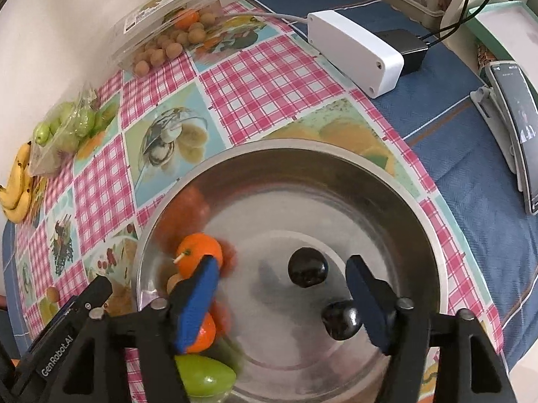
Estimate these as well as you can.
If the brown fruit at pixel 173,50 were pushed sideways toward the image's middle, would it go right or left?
right

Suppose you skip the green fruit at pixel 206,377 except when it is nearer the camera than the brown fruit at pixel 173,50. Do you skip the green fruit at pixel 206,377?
no

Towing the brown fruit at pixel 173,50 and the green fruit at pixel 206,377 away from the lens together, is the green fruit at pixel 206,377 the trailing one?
yes

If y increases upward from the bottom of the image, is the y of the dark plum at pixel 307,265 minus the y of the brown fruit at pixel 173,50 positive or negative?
negative

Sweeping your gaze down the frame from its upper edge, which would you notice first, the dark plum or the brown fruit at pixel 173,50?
the brown fruit

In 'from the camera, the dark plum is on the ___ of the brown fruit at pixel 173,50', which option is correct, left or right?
right

